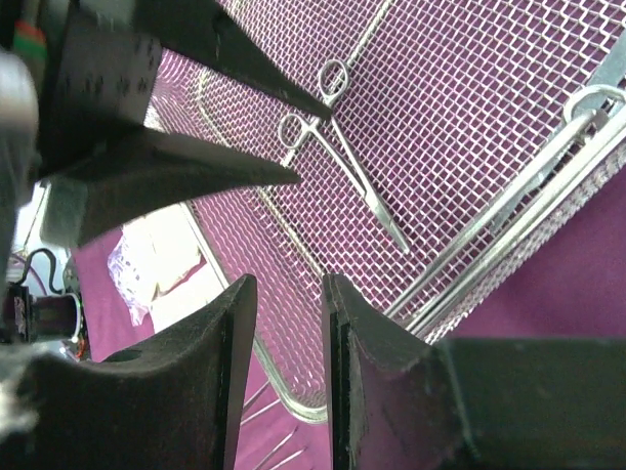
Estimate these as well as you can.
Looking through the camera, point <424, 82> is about 9.0 in away.
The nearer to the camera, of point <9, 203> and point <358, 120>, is point <9, 203>.
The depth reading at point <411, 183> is 9.1 in.
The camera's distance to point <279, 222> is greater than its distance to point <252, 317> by 6.6 in.
